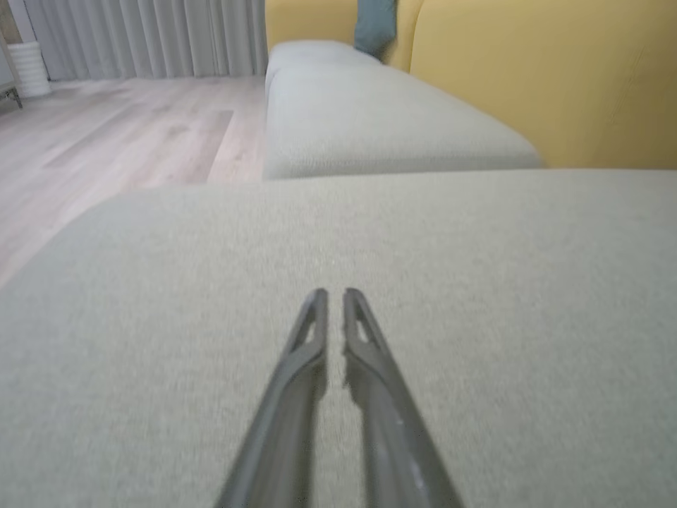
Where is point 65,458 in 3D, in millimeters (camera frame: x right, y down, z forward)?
(-142, 107, 167)

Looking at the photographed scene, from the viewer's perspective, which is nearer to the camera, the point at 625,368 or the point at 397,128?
the point at 625,368

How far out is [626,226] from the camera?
0.343 meters

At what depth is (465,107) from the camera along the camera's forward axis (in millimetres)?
895

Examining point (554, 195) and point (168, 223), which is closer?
point (168, 223)

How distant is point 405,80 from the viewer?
116.0 cm

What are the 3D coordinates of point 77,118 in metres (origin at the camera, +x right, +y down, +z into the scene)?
(-1.600, -0.834, 2.072)

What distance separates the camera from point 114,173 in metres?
1.385

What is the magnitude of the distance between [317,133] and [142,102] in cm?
232.0

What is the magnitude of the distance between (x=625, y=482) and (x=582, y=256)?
0.613 feet

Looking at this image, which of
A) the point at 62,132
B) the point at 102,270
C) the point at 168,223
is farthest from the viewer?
the point at 62,132

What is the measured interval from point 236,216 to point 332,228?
105 mm

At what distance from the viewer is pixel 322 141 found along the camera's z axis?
2.147 feet

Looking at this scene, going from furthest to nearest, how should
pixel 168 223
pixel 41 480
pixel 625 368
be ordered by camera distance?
pixel 168 223 → pixel 625 368 → pixel 41 480

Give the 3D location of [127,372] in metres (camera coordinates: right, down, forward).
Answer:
(-0.131, 0.074, 0.206)

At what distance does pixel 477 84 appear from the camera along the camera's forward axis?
99.3cm

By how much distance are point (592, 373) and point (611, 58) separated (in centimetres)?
64.0

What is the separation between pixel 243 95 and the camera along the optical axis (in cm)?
262.8

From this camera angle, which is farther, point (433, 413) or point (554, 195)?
point (554, 195)

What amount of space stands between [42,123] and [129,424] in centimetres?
257.3

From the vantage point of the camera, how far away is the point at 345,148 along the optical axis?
64.1cm

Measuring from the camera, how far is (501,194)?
40.3cm

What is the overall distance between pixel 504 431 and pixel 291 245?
0.695 feet
